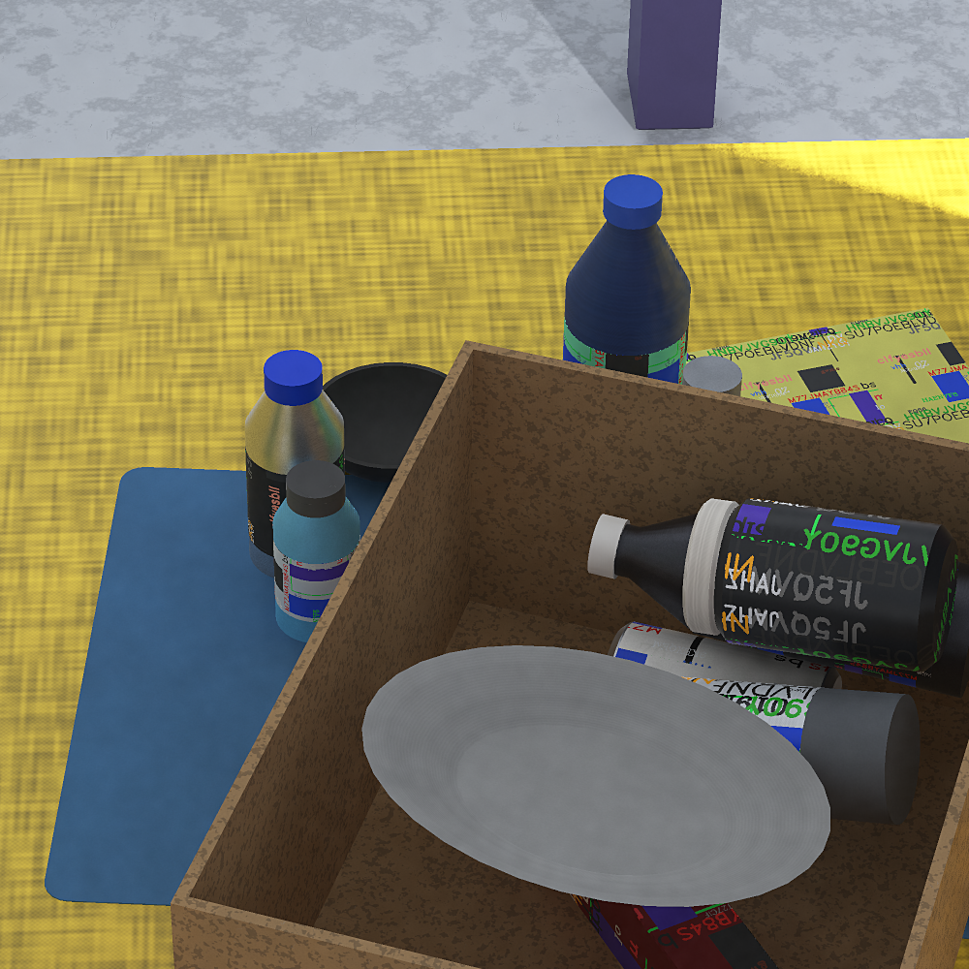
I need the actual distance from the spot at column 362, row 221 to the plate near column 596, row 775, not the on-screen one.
The distance is about 0.63 m.
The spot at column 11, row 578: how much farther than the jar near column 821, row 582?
0.25 m behind.
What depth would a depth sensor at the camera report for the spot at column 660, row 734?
It's roughly 1.60 m from the lens.
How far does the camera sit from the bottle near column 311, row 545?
That's 1.78 m.
